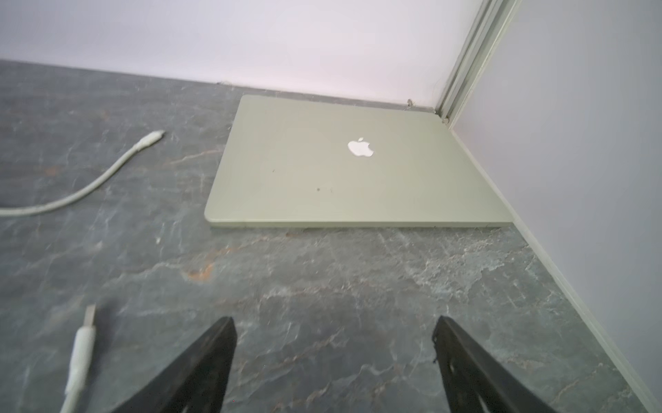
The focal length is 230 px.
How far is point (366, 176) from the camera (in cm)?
25.1
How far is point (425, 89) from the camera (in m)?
0.40
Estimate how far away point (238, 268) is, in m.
0.18
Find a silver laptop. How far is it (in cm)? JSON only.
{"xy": [320, 164], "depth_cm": 25.5}
